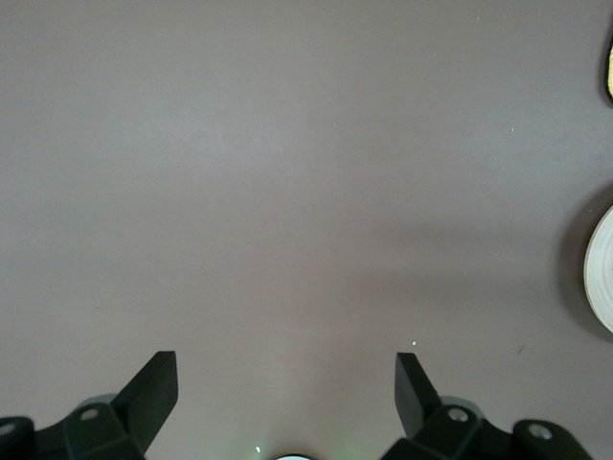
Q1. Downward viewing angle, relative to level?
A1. Roughly 81 deg.

